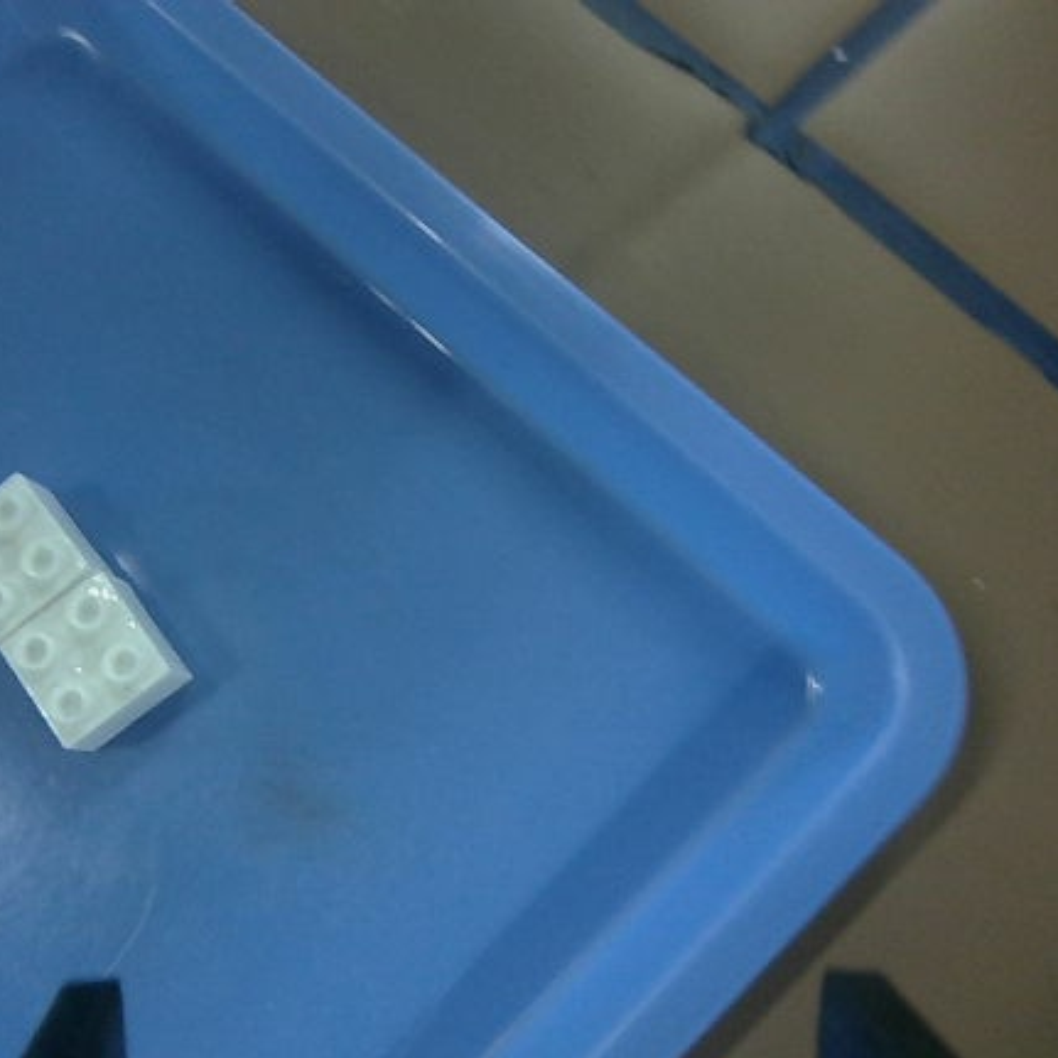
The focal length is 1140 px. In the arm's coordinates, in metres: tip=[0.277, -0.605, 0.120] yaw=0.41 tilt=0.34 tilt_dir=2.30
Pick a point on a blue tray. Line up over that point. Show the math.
Blue tray: at (563, 700)
Going straight down, the gripper lands at: (487, 929)
Error right in the picture ≈ 0.020 m
Error up in the picture ≈ 0.054 m
Picture right, in the arm's axes = (cos(yaw), sin(yaw)) = (cos(0.41), sin(0.41)) = (0.917, 0.399)
Picture up, in the arm's axes = (-sin(yaw), cos(yaw)) = (-0.399, 0.917)
Move = error right * picture right + error up * picture up = 0.020 * (0.917, 0.399) + 0.054 * (-0.399, 0.917) = (-0.003, 0.057) m
Goal = tip + move = (0.277, -0.605) + (-0.003, 0.057) = (0.274, -0.548) m
Length of the move = sqrt((-0.003)^2 + 0.057^2) = 0.057 m
Lined up to begin with (within 0.02 m)? 0.057 >= 0.02, so no
